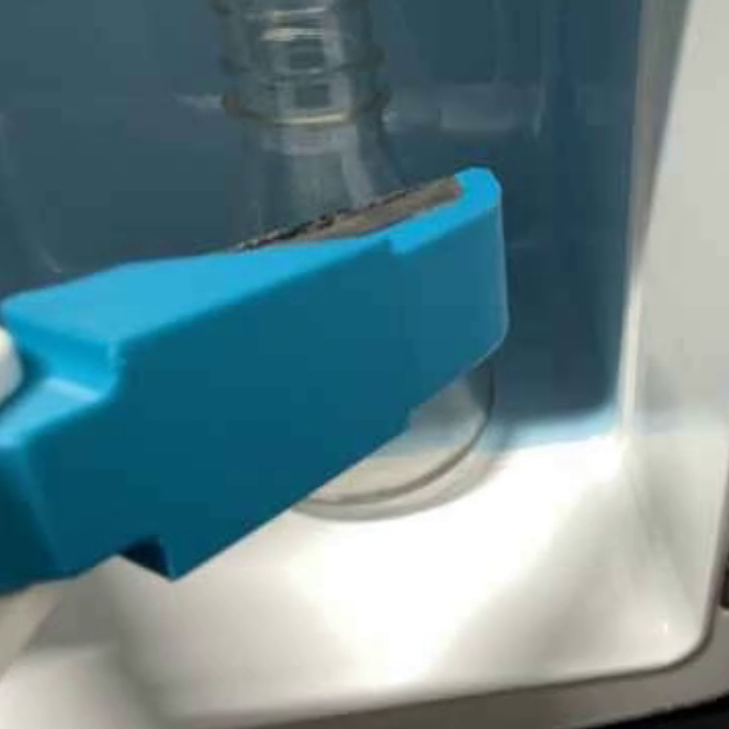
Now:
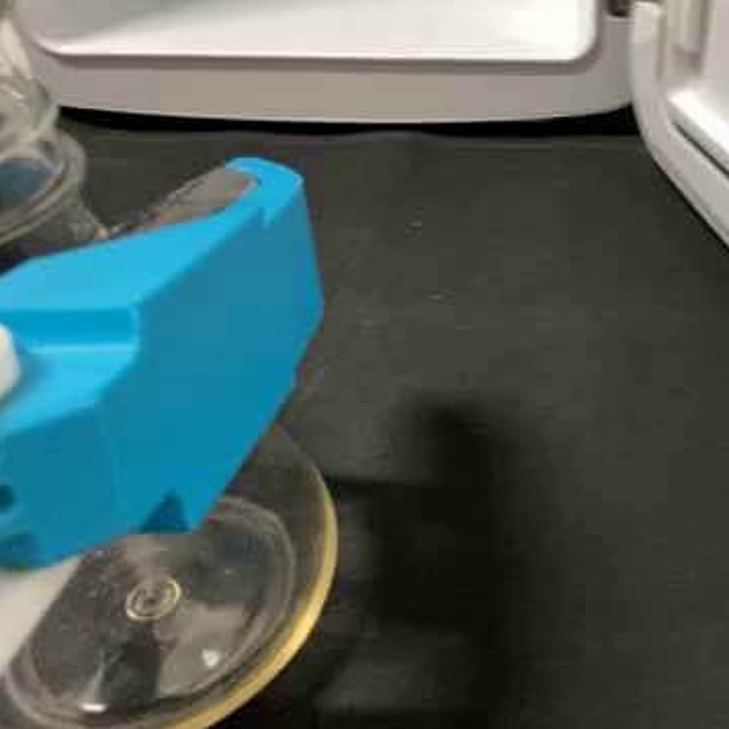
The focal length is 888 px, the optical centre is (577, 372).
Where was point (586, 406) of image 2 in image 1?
out of view
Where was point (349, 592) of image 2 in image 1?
out of view
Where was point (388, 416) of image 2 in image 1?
out of view
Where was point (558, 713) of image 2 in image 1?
out of view
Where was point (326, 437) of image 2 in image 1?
out of view
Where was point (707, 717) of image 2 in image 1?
out of view
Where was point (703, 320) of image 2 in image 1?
out of view
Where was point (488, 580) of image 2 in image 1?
out of view
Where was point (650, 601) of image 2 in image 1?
out of view
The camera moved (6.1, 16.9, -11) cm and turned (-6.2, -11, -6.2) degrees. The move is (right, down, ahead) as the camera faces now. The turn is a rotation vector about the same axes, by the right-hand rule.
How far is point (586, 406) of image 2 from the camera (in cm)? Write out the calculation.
In image 1: out of view, so can't triangulate
Estimated depth ~ 24.7 cm
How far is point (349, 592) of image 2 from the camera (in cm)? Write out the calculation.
In image 1: out of view, so can't triangulate
Estimated depth ~ 20.7 cm
